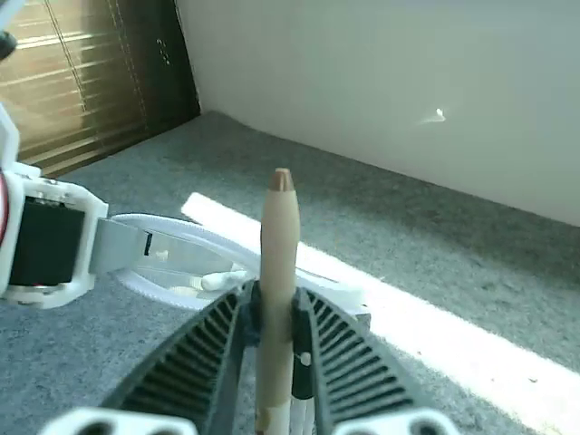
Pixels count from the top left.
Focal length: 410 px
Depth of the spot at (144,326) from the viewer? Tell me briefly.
Depth: 37.3 cm.
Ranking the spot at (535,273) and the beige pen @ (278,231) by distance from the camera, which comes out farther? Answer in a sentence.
The spot at (535,273) is further.
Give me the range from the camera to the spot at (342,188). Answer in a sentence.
It's roughly 53.4 cm from the lens.
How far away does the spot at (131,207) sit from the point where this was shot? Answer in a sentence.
It's 53.8 cm away.
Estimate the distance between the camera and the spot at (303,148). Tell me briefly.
Maybe 63.3 cm.
